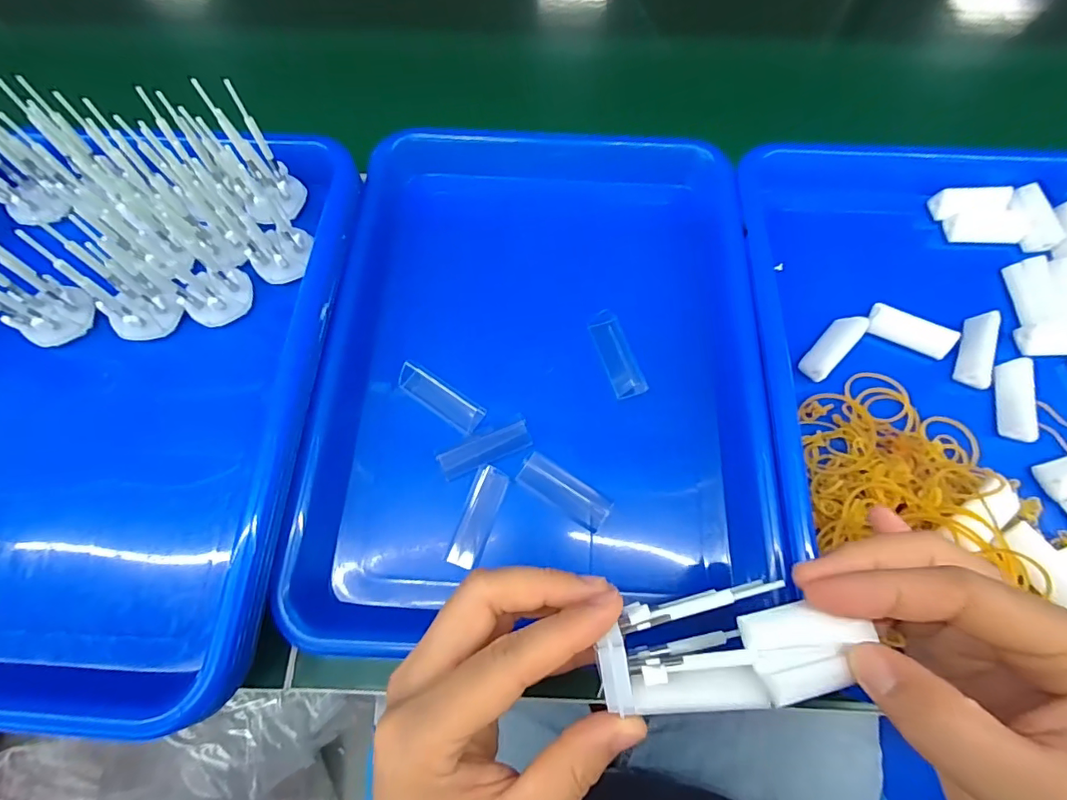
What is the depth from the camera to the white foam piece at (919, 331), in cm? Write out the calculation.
Opposite edges: (868, 316), (954, 348)
True size across the view: about 5.5 cm
Size in the image = sqrt((954 - 868)^2 + (348 - 316)^2) = 92 px
Focal length: about 490 px
Distance from the camera = focal length * true size / size in the image = 490 * 5.5 / 92 = 29.3 cm
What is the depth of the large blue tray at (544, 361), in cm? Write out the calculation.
Opposite edges: (401, 132), (401, 655)
True size across the view: about 32.3 cm
Size in the image = 655 - 132 = 523 px
Distance from the camera = focal length * true size / size in the image = 490 * 32.3 / 523 = 30.3 cm
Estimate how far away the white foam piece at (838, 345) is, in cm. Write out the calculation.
Opposite edges: (863, 316), (809, 379)
True size across the view: about 5.0 cm
Size in the image = sqrt((863 - 809)^2 + (379 - 316)^2) = 83 px
Distance from the camera = focal length * true size / size in the image = 490 * 5.0 / 83 = 29.5 cm
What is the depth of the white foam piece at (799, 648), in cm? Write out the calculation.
Opposite edges: (751, 664), (875, 628)
True size across the view: about 4.4 cm
Size in the image = sqrt((875 - 751)^2 + (664 - 628)^2) = 129 px
Distance from the camera = focal length * true size / size in the image = 490 * 4.4 / 129 = 16.7 cm
